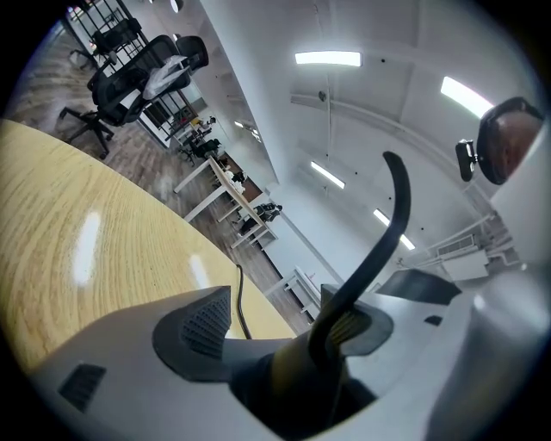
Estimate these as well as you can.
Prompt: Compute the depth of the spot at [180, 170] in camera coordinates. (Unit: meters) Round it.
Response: About 2.6 meters from the camera.

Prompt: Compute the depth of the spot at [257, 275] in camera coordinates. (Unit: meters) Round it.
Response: It's roughly 2.7 meters from the lens.

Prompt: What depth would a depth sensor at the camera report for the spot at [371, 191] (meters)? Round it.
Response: Somewhere near 3.2 meters.

